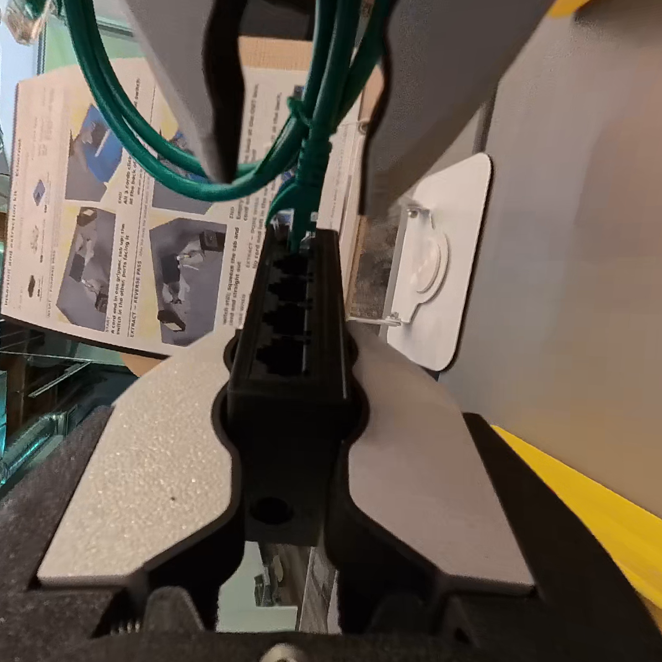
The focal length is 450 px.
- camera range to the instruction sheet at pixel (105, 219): 45.2 centimetres
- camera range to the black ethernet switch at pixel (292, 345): 10.2 centimetres
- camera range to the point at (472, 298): 46.2 centimetres
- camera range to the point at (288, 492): 10.0 centimetres
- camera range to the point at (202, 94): 9.3 centimetres
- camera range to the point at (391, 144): 9.5 centimetres
